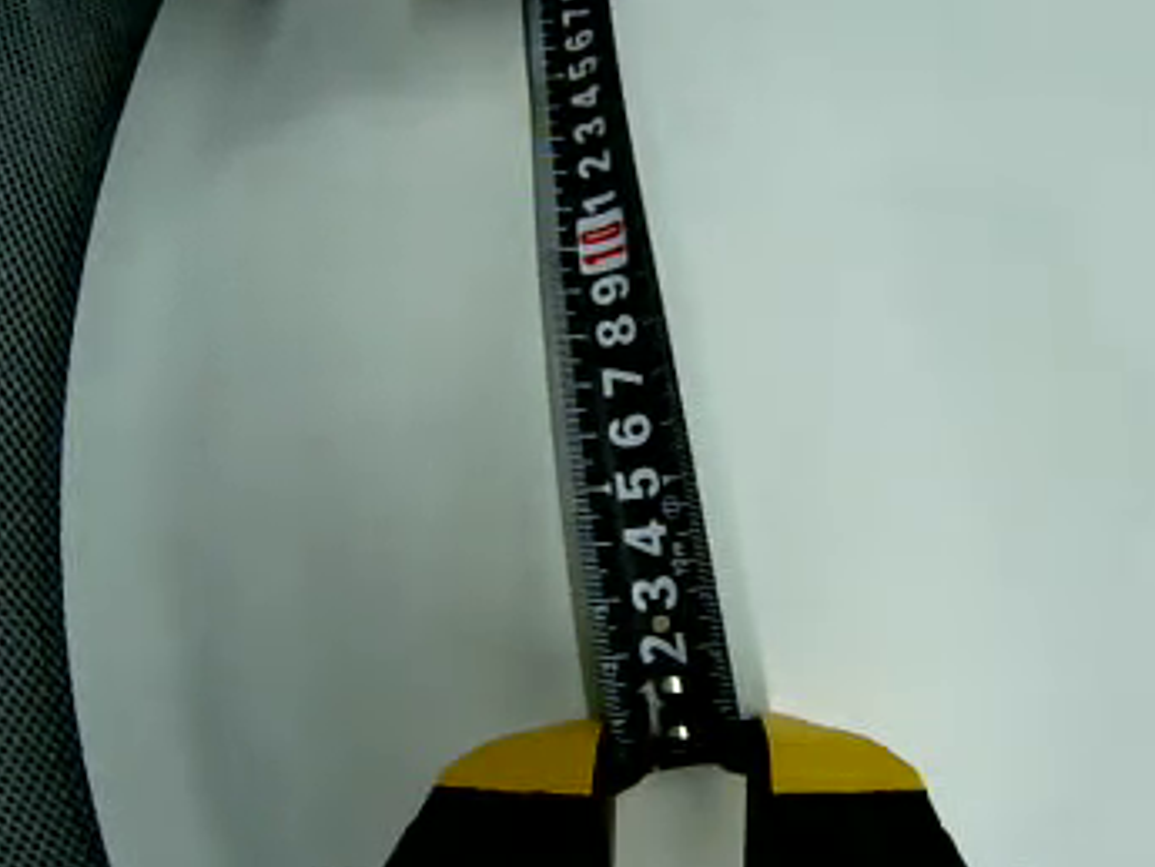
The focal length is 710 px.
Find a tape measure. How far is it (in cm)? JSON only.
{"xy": [641, 543], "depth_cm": 11.5}
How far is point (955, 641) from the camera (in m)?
0.128
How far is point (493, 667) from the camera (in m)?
0.126
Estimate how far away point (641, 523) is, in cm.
11.6
